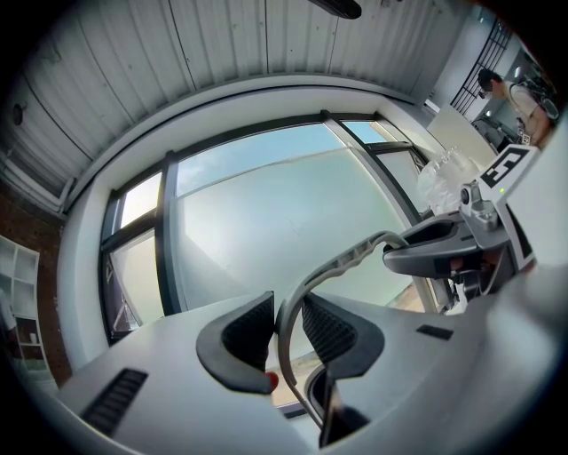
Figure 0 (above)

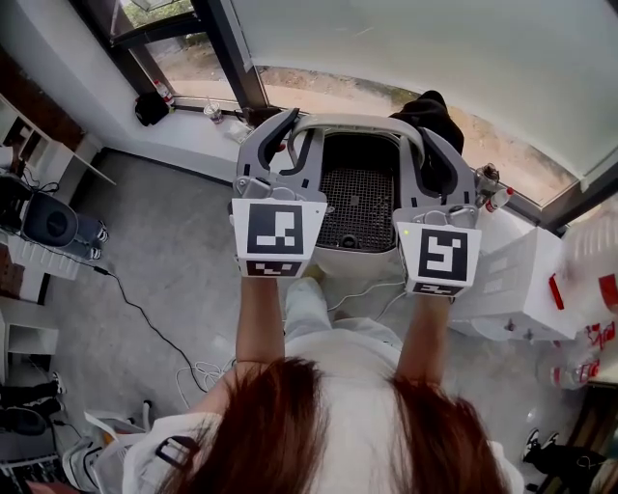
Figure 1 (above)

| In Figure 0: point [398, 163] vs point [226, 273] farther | point [398, 163] |
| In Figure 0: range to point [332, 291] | 663 millimeters |
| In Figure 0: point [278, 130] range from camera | 1167 millimeters |
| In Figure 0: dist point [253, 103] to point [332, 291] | 1547 millimeters |
